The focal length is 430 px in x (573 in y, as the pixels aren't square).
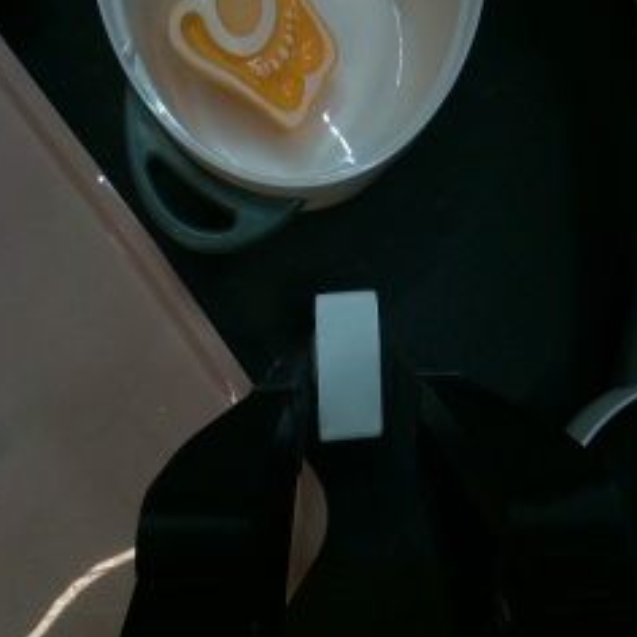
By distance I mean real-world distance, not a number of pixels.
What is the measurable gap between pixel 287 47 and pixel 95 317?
0.372ft

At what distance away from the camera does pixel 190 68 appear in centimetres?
15.3

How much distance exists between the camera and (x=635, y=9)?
193 millimetres

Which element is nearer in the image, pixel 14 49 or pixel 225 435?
pixel 225 435

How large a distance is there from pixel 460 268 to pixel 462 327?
0.065 ft

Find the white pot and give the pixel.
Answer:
[392, 122]

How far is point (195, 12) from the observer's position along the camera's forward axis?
151mm

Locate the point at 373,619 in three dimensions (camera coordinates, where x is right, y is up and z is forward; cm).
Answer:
(2.3, -9.4, 17.5)

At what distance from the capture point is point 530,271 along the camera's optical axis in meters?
0.19

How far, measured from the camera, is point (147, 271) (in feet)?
0.56

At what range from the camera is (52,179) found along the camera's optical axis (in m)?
0.18

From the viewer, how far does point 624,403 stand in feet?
0.48

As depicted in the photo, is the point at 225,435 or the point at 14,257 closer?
the point at 225,435

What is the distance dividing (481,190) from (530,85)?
0.04 meters

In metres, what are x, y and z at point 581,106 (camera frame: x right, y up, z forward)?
(0.122, 0.073, 0.190)

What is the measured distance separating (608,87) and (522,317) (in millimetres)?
92

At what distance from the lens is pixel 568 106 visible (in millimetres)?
190
